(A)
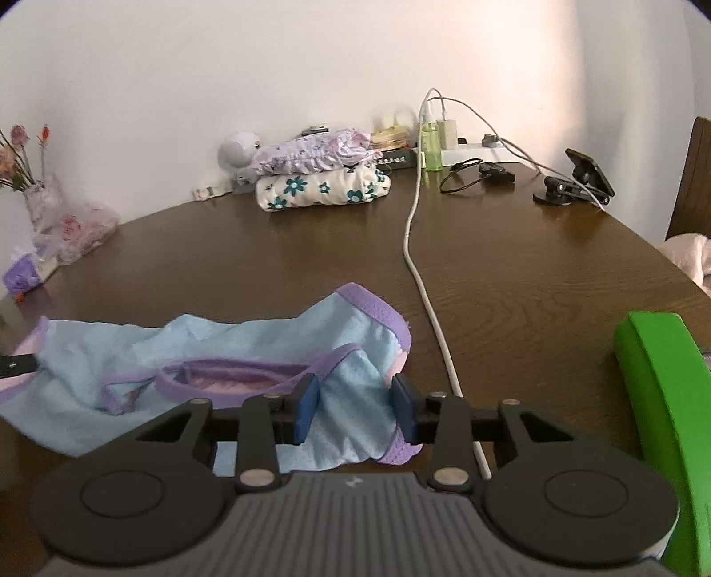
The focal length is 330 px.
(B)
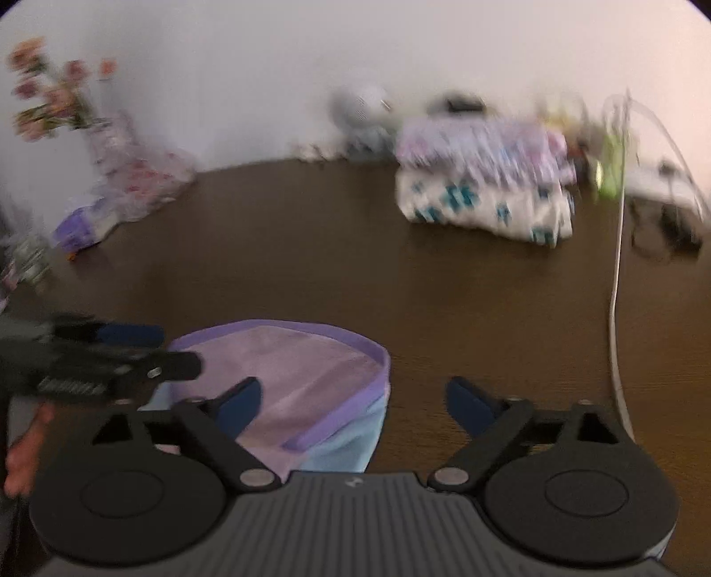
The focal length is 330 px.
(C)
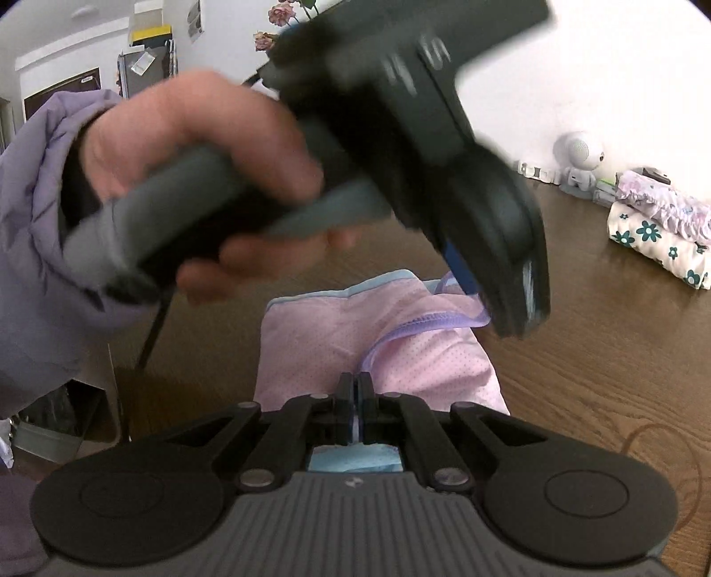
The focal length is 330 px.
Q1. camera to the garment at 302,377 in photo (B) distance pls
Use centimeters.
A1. 21.8 centimeters

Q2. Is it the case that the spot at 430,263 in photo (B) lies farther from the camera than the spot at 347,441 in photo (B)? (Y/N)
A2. Y

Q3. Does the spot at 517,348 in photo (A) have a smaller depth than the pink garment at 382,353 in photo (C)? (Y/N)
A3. N

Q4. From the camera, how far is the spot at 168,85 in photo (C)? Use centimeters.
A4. 8.1 centimeters

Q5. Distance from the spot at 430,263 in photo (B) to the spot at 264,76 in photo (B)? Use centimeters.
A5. 50.4 centimeters

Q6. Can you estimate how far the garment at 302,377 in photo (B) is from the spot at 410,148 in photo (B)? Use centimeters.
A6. 20.9 centimeters

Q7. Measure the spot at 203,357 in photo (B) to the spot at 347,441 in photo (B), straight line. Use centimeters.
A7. 14.1 centimeters

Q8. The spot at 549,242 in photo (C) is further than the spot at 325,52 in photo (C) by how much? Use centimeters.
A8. 29.8 centimeters

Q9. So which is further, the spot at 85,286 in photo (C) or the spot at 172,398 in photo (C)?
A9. the spot at 172,398 in photo (C)

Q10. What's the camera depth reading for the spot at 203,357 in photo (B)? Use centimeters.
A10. 24.6 centimeters

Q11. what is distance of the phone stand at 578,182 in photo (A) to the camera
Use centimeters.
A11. 35.4 centimeters

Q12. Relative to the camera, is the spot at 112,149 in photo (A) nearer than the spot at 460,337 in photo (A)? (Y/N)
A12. N

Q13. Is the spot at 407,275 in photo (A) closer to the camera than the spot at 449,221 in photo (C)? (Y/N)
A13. N

